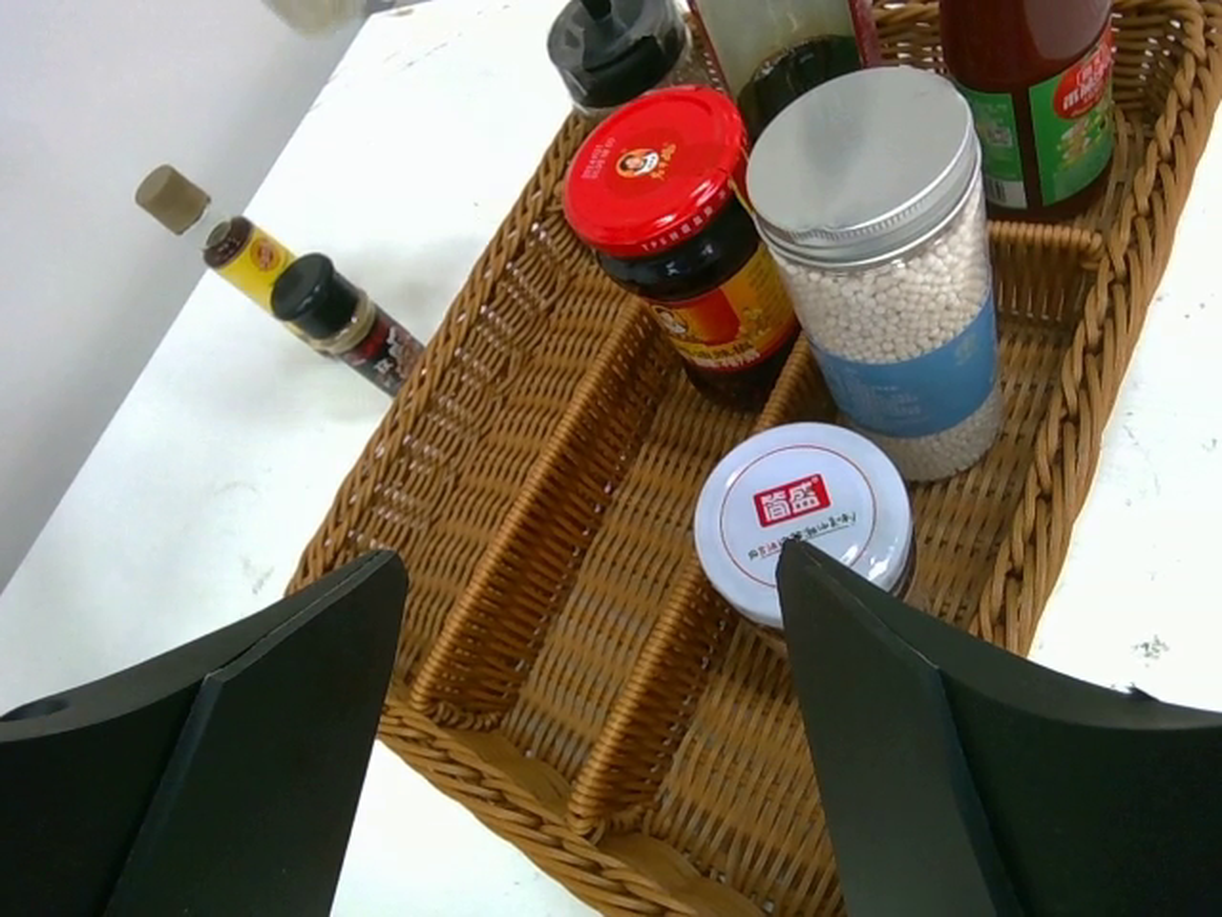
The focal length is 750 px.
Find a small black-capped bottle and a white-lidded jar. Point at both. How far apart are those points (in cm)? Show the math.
Small black-capped bottle: at (316, 297), depth ≈ 38.1 cm
White-lidded jar: at (812, 482), depth ≈ 21.7 cm
Offset in the image plane ≈ 22.8 cm
Depth offset = 38.1 - 21.7 = 16.4 cm
Distance = sqrt(offset in the image plane^2 + depth offset^2) = sqrt(22.8^2 + 16.4^2) = 28.1 cm
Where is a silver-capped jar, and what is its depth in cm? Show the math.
Position in the image: (863, 176)
Edges: (797, 309), (985, 246)
Size in pixels = sqrt((985 - 797)^2 + (309 - 246)^2) = 198 px
Physical size ≈ 5.3 cm
Distance = focal length * physical size / size in pixels = 750 * 5.3 / 198 = 20.1 cm
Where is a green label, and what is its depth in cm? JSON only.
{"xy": [995, 119], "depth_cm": 27.4}
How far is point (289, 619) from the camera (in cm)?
10.3
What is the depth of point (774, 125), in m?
0.21
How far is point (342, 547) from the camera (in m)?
0.36
